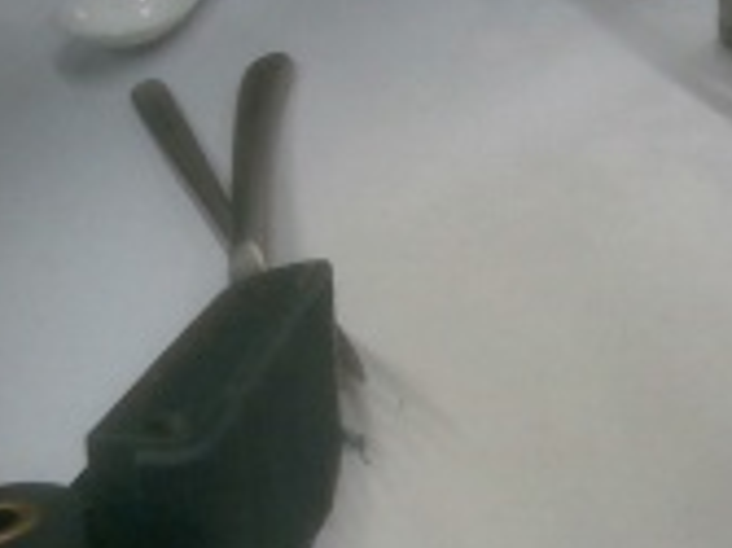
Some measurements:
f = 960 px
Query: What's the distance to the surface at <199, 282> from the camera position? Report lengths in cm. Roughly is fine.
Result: 30
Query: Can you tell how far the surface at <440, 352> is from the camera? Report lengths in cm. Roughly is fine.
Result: 26
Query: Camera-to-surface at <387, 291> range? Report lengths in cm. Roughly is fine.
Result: 28
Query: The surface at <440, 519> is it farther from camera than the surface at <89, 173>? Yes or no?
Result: No
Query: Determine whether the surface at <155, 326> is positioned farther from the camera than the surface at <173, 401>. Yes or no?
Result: Yes
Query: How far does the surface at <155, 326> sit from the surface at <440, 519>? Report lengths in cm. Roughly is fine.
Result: 11
